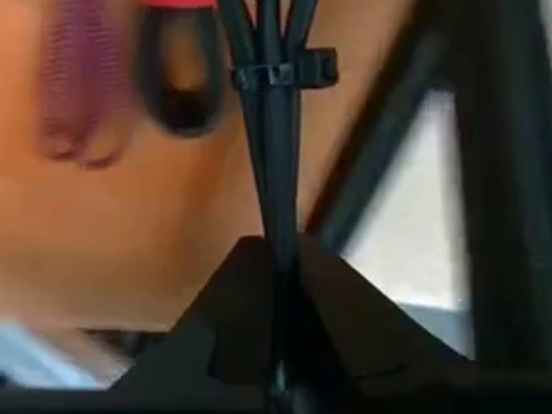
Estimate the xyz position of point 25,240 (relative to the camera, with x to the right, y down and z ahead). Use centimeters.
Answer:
(-10.7, 1.4, 25.5)

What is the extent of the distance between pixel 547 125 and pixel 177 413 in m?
0.13

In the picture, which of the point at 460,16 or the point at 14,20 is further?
the point at 14,20

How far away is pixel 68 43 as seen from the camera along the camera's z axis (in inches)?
8.18

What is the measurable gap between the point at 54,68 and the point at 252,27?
0.15 m

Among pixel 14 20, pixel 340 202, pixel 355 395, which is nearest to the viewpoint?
pixel 355 395

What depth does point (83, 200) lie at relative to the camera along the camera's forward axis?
0.839 ft

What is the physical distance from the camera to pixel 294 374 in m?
0.09

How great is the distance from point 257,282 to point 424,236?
10.42 inches

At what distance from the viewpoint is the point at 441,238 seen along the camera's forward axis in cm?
34.4

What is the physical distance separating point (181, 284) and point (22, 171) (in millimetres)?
89

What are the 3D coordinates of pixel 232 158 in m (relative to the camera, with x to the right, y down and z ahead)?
(-0.019, -0.021, 0.259)

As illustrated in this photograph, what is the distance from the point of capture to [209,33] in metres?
0.22

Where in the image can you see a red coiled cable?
(73, 22)

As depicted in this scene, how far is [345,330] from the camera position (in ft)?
0.24

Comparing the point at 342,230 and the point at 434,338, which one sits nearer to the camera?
the point at 434,338

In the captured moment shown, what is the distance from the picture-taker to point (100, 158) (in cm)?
24.3

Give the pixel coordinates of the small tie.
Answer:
[284, 68]

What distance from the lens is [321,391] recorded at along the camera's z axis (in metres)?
0.08
